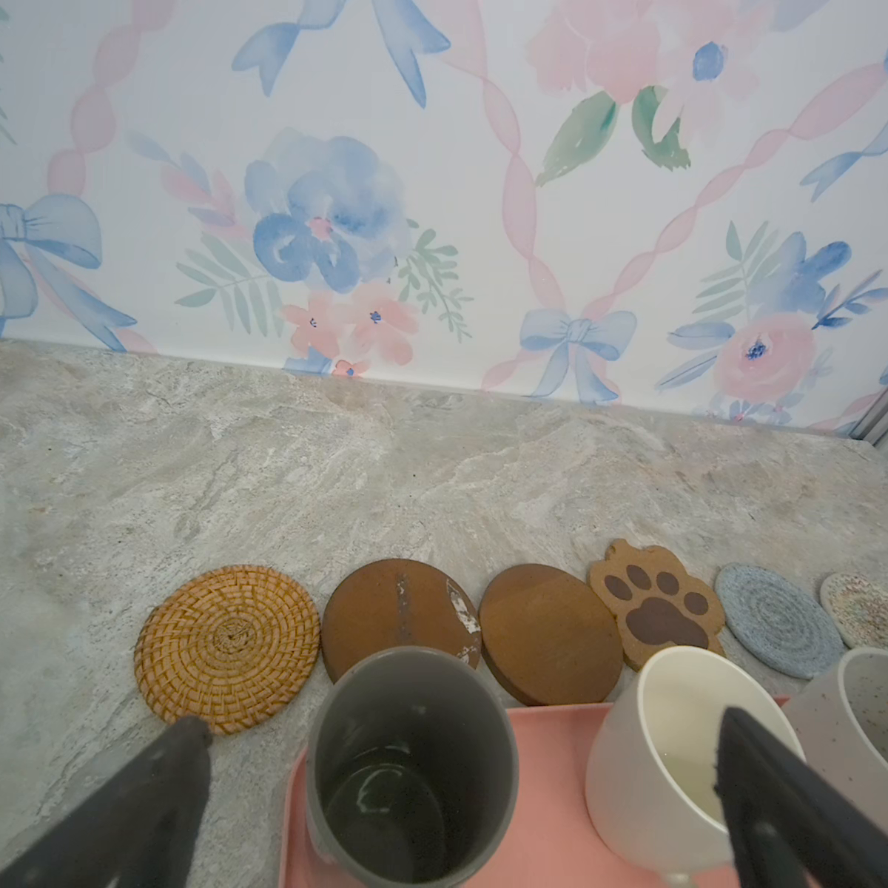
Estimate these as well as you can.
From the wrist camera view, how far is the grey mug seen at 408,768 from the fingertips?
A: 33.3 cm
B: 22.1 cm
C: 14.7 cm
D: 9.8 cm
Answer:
B
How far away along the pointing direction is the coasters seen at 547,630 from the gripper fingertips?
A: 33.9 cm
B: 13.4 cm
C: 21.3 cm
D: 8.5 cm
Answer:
C
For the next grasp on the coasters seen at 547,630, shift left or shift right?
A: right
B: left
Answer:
A
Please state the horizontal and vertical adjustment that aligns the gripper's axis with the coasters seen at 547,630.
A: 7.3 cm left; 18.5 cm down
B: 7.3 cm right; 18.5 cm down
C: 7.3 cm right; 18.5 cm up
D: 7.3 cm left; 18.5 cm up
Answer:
B
